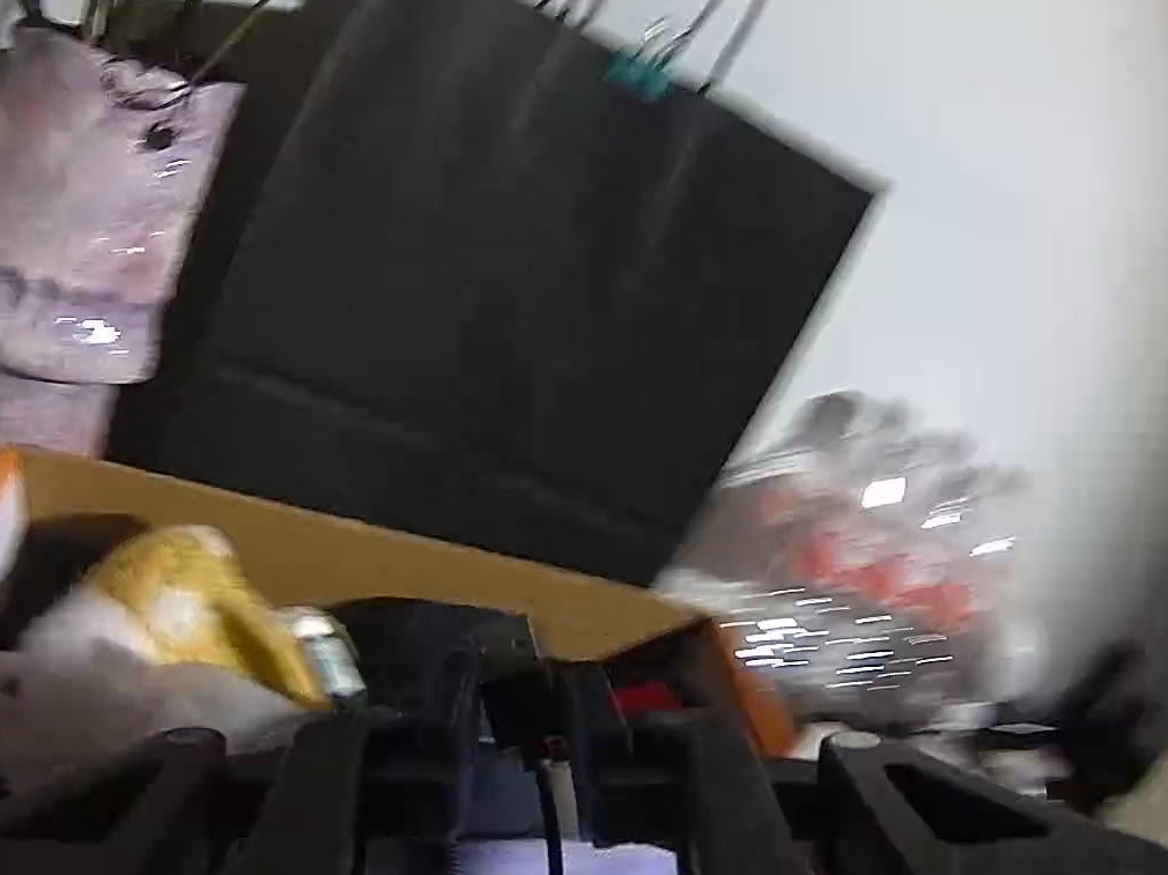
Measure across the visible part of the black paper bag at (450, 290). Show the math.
Physical span ≈ 24.6 cm
Edges: (260, 195), (740, 435)
Apparent span = √((740 - 260)² + (435 - 195)²) = 537 px
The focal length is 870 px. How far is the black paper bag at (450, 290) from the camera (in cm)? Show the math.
Distance = focal length · physical span / apparent span = 870 · 24.6 / 537 = 39.9 cm
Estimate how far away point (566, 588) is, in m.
0.381
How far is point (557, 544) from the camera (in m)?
0.428
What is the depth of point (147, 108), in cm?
31.1
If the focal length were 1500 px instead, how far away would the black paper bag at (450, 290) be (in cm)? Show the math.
Distance = focal length · physical span / apparent span = 1500 · 24.6 / 537 = 68.7 cm
